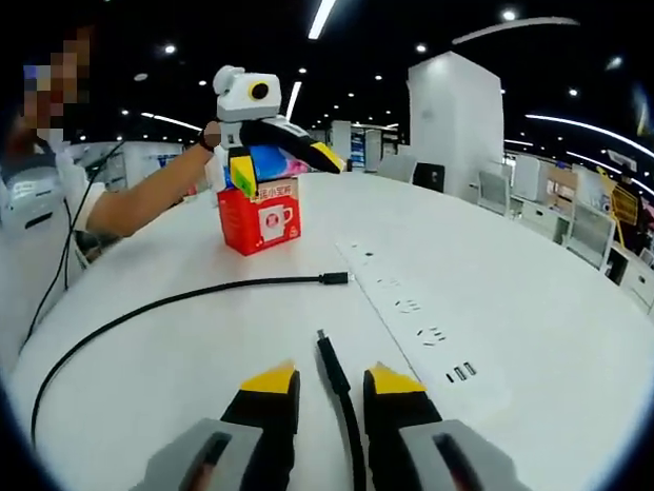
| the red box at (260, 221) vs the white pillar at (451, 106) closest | red box |
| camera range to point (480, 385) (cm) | 10.6 |
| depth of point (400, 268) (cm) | 27.0 |
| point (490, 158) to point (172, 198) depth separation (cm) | 188.1 |
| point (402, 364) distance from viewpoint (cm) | 13.8 |
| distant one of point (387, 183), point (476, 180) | point (476, 180) |
